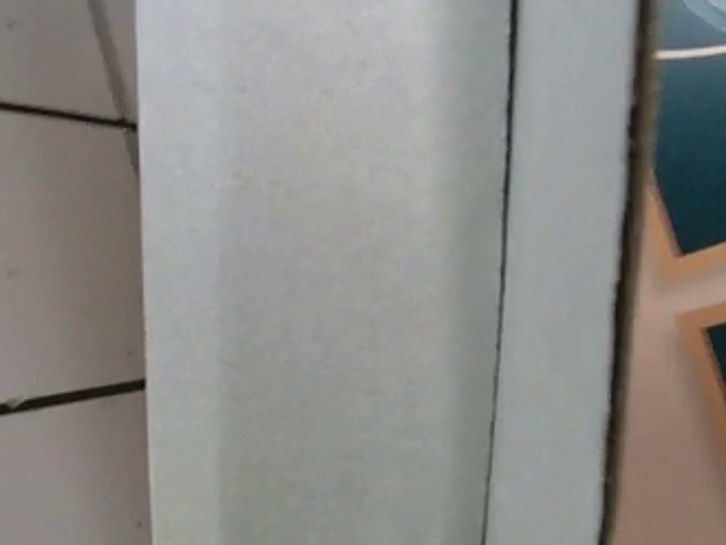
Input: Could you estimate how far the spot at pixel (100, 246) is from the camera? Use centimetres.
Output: Looks like 29.9cm.
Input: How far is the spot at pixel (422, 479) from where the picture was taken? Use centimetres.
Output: 6.1cm.
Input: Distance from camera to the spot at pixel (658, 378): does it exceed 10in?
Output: yes
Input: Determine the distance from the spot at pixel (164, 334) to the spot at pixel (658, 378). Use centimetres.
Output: Around 50.5cm, point to point.
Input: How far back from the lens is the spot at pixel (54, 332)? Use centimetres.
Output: I'd estimate 27.0cm.
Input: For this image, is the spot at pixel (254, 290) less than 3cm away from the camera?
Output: no
